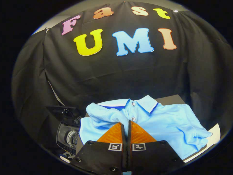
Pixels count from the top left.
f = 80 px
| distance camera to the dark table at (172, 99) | 288 millimeters. |
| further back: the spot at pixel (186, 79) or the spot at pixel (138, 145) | The spot at pixel (186, 79). |
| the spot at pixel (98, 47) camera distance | 687 millimeters. |
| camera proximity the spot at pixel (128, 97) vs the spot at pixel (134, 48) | The spot at pixel (134, 48). |
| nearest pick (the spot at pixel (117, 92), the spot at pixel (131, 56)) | The spot at pixel (131, 56). |
